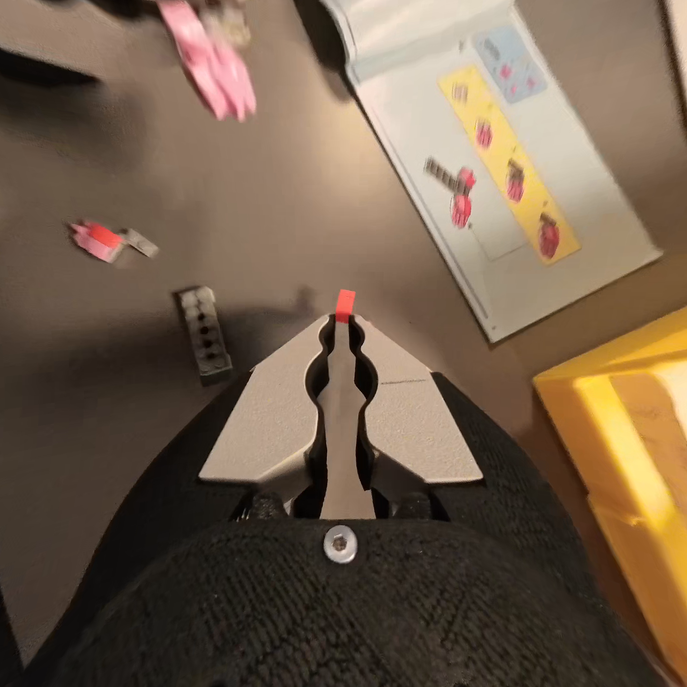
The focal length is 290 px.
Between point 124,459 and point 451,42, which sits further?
point 451,42

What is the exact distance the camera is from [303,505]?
0.16m

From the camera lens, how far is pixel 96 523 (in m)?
0.15

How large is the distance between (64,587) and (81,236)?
0.19 meters

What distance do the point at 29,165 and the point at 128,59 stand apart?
136 millimetres

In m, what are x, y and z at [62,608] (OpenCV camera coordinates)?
(-0.145, 0.137, 0.149)

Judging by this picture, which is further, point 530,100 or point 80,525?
point 530,100

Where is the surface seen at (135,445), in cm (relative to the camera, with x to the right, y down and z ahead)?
(-11.6, 5.7, 16.1)

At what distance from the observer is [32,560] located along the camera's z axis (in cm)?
15.2

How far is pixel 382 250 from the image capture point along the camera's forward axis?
7.05 inches

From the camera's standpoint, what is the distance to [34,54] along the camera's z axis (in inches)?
4.34

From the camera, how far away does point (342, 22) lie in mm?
168

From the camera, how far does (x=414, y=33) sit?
0.610ft

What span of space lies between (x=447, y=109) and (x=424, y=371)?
0.19 meters

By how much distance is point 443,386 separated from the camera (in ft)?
0.30

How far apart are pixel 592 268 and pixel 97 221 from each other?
12.06 inches
